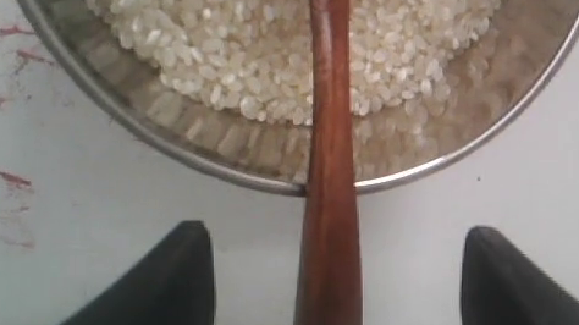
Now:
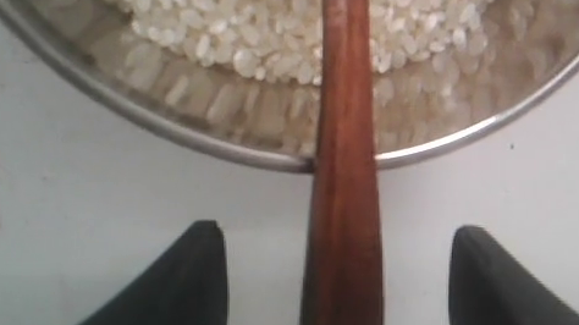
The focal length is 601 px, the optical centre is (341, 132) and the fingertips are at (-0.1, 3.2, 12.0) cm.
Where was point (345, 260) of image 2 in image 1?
[332, 264]
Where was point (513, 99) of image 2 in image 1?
[470, 136]
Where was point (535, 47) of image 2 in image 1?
[491, 91]
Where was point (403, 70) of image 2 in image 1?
[380, 113]
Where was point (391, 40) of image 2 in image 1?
[369, 89]
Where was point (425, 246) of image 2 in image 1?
[405, 262]
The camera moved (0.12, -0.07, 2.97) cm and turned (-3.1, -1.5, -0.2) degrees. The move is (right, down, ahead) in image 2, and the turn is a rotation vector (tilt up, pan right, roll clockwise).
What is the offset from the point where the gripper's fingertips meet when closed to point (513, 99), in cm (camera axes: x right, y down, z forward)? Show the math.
Same point in image 1: (470, 136)
Lens distortion: small
Without the rotation = (470, 136) rotated by (3.1, 1.5, 0.2) degrees = (487, 104)
Disparity in x = 487 − 513 = -26 px
Pixels from centre = 487 − 341 = 146 px
Depth = (focal length × move right − pixels from centre × move ahead) ÷ disparity = (601 × 0.12 − 146 × 2.97) ÷ (-26) = (72.12 − 433.62) ÷ (-26) = -361.5 ÷ (-26) = 13.9 cm
Right of the camera = (x − centre x) × depth ÷ focal length = (513 − 341) × 13.9 ÷ 601 = 4.0 cm
Down from the camera = (y − centre y) × depth ÷ focal length = (99 − 132) × 13.9 ÷ 601 = -0.8 cm
From the fingertips = (right, down, depth) − fingertips = (4.0, -0.8, 13.9) − (-0.1, 3.2, 12.0) = (4.1, -4.0, 1.9) cm
Between the fingers? no
